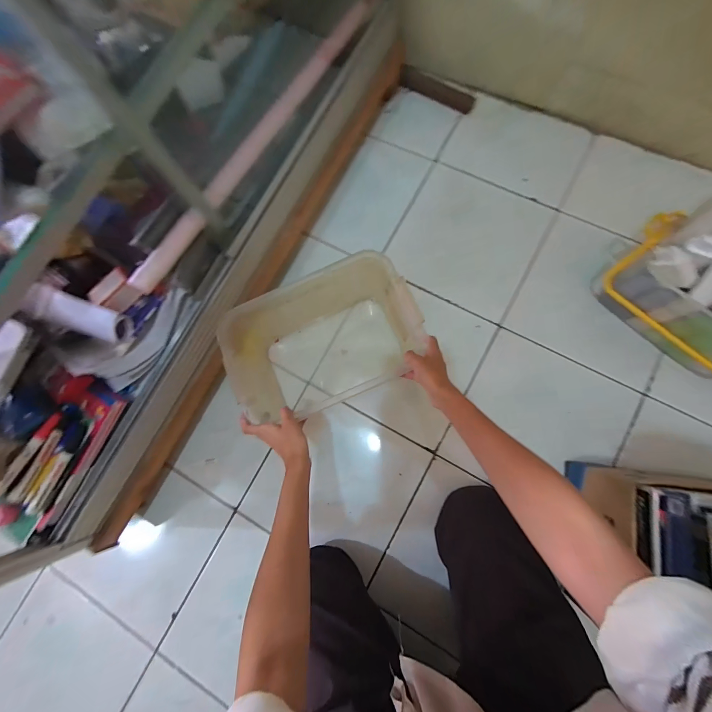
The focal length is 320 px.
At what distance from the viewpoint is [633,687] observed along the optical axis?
19.5 centimetres

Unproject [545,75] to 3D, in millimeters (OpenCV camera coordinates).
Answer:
(402, -595, 686)

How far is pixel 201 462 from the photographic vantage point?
0.676 meters

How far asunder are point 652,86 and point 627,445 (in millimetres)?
661

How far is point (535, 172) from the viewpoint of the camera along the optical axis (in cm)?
72.2

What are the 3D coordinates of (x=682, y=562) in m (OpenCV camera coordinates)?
(0.402, 0.254, 0.398)

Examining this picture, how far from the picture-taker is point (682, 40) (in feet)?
1.702

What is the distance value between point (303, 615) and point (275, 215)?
606 millimetres

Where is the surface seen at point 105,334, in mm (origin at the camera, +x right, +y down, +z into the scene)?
(-378, -32, 489)

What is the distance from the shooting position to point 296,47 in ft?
1.939

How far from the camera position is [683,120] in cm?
60.0

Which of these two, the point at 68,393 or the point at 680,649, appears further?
the point at 68,393

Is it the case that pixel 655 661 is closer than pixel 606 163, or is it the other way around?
pixel 655 661

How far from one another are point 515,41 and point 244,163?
630 millimetres

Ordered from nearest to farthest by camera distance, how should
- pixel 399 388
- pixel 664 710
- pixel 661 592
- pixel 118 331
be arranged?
pixel 664 710 < pixel 661 592 < pixel 118 331 < pixel 399 388

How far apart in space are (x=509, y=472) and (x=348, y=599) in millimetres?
336

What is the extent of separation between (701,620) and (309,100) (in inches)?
29.88

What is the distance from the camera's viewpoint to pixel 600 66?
61.6 cm

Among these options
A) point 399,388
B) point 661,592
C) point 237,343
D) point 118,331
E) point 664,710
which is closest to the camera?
point 664,710

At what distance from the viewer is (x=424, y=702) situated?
35.9 cm

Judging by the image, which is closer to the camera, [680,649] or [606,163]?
[680,649]

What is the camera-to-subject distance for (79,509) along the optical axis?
0.506 m

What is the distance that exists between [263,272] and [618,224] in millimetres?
718
